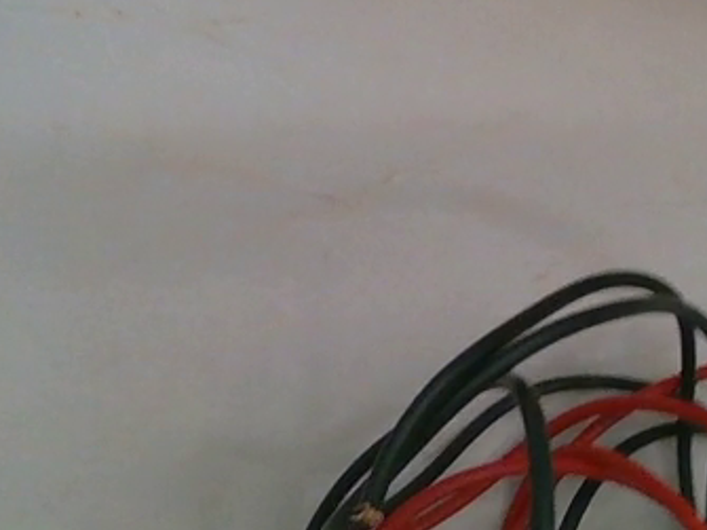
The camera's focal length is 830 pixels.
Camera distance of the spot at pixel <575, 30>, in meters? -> 0.208 m
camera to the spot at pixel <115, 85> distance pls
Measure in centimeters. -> 18.6 cm
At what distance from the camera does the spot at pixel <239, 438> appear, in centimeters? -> 17.1 cm
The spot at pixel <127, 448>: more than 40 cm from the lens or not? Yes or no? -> No
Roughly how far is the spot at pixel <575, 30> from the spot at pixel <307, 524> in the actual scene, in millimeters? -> 136 mm
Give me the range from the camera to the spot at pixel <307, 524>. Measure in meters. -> 0.169 m
